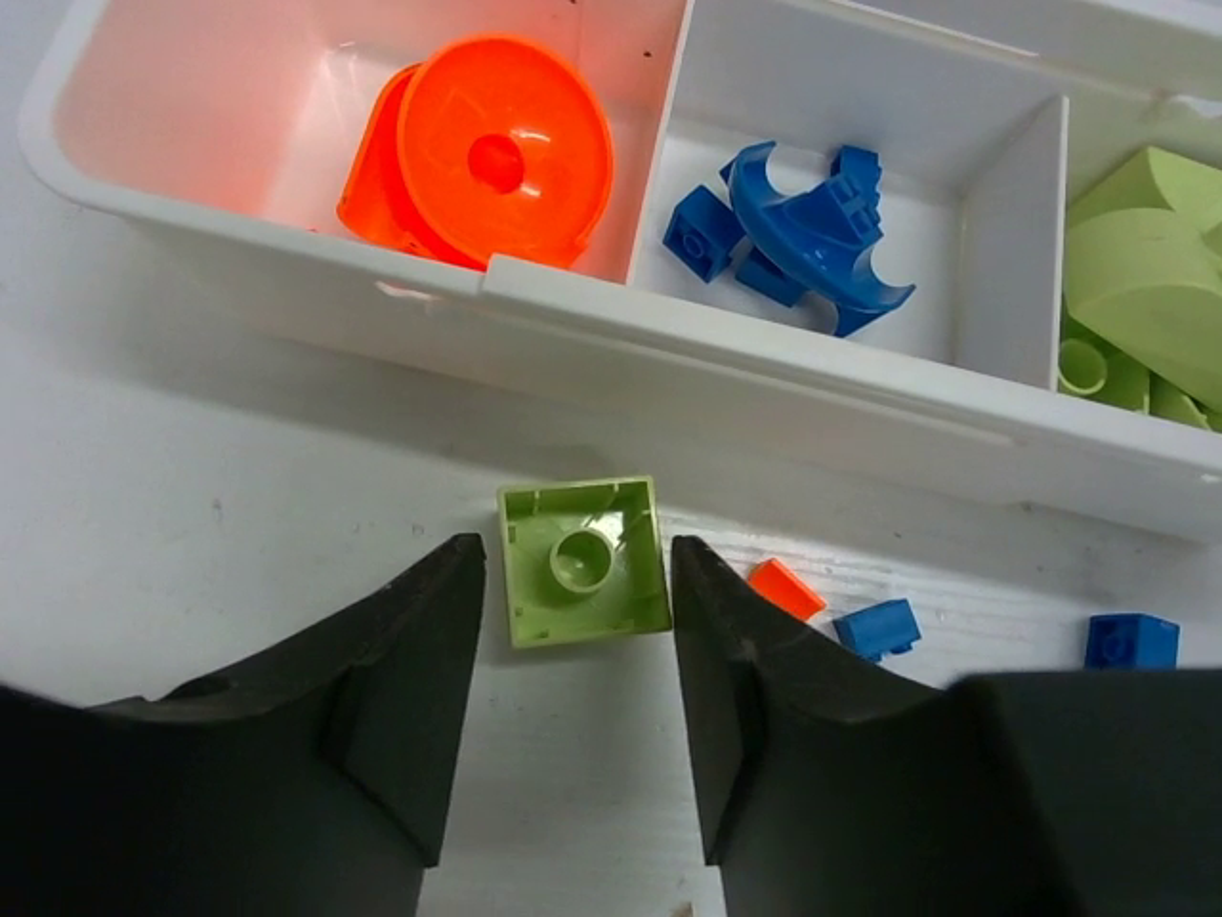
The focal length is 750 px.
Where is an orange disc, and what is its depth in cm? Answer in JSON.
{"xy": [503, 128], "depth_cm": 16.2}
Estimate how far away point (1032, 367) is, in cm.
15.2
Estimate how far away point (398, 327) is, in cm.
14.2
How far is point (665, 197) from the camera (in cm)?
18.8
